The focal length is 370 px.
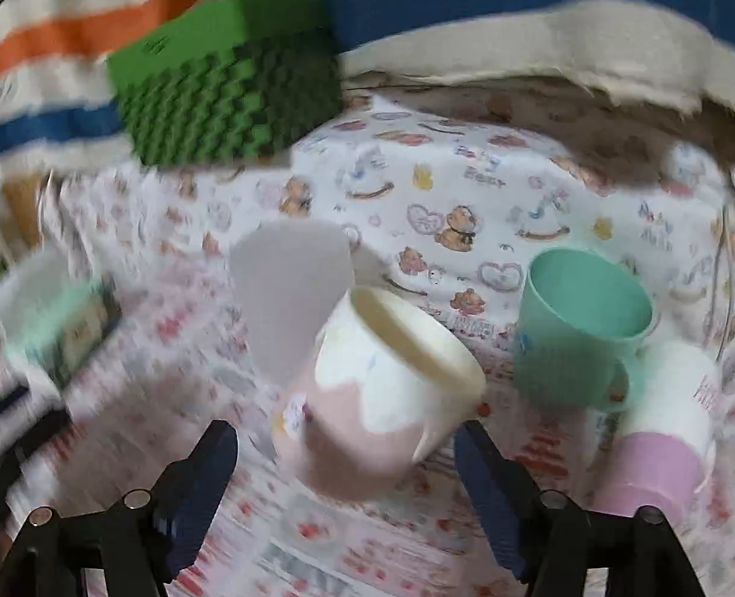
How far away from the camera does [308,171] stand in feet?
0.897

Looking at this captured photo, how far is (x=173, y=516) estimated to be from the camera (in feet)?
0.201

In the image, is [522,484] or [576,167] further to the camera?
[576,167]

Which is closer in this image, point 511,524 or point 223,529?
point 511,524

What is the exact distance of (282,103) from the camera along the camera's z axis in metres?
0.244

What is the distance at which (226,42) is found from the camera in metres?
0.192

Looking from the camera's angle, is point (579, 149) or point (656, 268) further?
point (579, 149)

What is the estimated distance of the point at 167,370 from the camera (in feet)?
0.937

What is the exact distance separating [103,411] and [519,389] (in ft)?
1.135

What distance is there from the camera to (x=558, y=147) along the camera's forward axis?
0.750ft

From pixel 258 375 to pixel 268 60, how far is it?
0.241 metres

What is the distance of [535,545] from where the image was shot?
0.060 m

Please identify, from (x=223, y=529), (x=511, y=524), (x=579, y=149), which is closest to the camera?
(x=511, y=524)

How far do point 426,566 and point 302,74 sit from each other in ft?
1.166

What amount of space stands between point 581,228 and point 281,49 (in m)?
0.250

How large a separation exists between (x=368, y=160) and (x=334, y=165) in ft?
0.093

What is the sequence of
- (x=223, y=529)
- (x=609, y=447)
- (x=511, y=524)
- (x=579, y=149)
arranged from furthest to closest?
1. (x=579, y=149)
2. (x=609, y=447)
3. (x=223, y=529)
4. (x=511, y=524)

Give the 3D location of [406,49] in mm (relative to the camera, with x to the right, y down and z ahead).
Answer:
(31, -183, 224)

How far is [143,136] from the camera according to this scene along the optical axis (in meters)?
0.273

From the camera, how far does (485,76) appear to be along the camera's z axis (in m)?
0.208

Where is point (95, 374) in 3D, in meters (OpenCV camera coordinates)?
(-0.269, 0.071, 0.284)

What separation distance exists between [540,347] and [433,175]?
13.2 cm

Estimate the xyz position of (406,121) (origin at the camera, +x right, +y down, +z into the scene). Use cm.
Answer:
(3.5, -15.1, 28.7)
